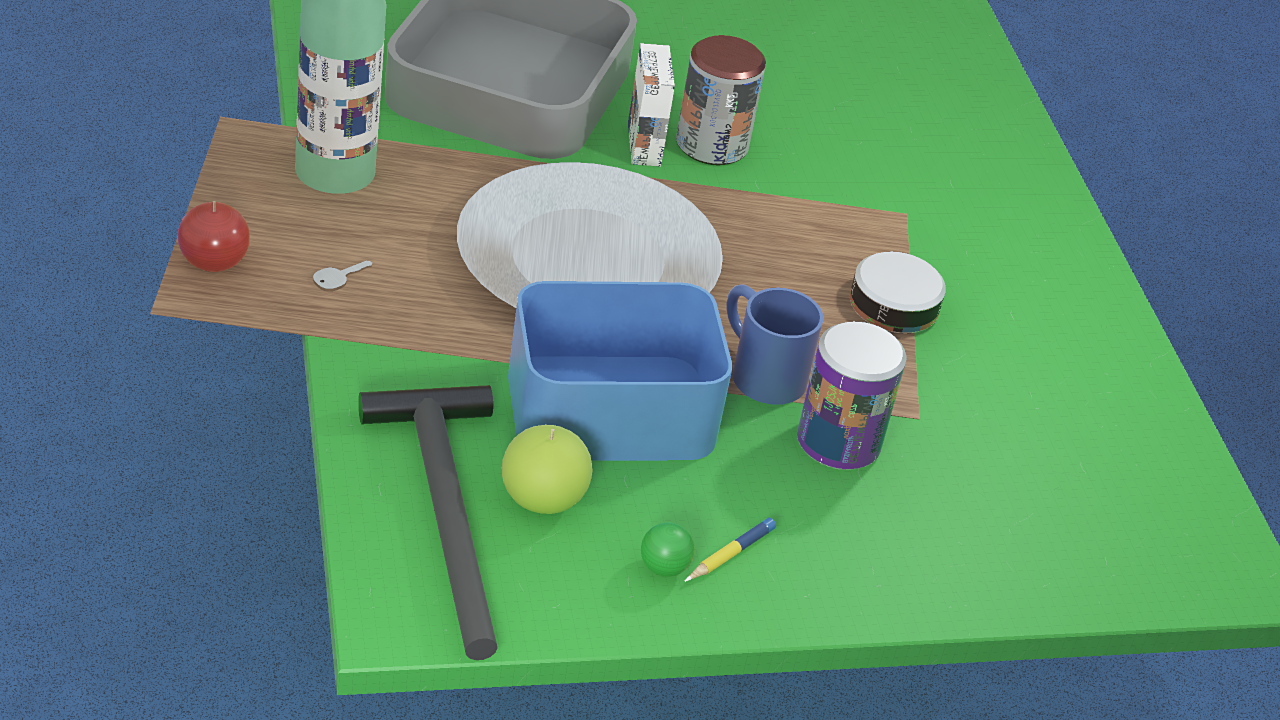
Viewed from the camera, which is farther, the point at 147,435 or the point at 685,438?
the point at 147,435

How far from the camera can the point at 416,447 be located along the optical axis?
5.962 ft

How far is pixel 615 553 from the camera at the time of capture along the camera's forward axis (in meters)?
1.756

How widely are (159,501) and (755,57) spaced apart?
0.923 meters

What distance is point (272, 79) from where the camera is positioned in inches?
127.24

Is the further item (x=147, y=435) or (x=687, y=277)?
(x=147, y=435)

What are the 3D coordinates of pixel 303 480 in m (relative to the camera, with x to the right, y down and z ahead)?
(-0.403, 0.144, 2.618)

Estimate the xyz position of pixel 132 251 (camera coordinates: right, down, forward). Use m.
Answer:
(-0.671, -0.144, 2.895)

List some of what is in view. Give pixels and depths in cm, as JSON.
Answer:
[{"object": "can", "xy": [897, 292], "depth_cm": 200.2}, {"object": "hammer", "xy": [445, 491], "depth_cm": 174.7}]

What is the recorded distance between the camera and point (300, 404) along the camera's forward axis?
2717mm

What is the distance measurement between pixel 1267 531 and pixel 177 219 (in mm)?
1622

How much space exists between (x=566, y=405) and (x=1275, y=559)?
2.022 feet

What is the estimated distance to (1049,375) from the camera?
1.998 metres

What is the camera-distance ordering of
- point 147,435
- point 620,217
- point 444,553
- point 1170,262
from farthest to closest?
point 1170,262 → point 147,435 → point 620,217 → point 444,553

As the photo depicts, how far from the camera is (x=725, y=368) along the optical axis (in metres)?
1.827

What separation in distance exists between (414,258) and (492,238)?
0.076 m

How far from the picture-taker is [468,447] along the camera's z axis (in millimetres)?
1826

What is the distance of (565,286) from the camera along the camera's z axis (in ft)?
6.132
